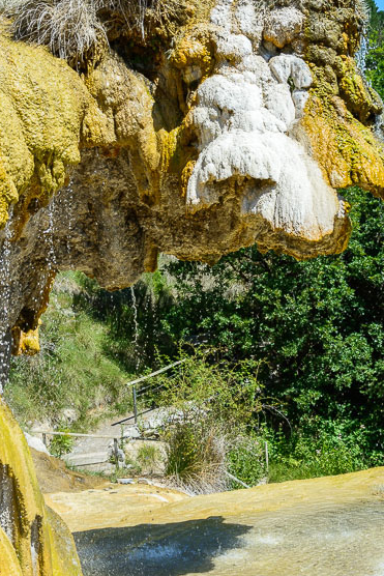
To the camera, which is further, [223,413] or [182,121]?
[223,413]

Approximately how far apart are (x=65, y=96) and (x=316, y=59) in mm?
1433

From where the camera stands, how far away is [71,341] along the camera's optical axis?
54.5ft

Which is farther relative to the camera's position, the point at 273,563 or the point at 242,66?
the point at 273,563

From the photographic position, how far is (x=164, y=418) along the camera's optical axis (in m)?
11.0

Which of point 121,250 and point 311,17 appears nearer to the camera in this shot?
point 311,17

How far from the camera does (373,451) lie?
13.0 meters

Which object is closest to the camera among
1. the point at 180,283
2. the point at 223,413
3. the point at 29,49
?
the point at 29,49

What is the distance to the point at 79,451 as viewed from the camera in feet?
44.1

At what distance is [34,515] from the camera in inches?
140

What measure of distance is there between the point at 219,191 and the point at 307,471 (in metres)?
8.65

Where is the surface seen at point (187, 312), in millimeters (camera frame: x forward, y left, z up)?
(15340, 82, -483)

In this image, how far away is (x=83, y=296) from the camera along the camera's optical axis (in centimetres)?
1829

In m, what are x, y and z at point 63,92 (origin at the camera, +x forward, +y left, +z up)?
(4.06, 0.68, 1.03)

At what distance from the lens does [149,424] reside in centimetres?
1230

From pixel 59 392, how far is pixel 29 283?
10.1 m

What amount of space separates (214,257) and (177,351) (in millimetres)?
11036

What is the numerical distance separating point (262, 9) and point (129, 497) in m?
5.51

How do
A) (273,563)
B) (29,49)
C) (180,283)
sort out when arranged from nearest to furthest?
(29,49), (273,563), (180,283)

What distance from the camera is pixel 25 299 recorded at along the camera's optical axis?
542 cm

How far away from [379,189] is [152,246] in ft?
5.91

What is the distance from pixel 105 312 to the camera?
18.4m

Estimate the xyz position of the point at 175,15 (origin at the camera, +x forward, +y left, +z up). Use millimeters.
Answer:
(4550, 98, 1615)
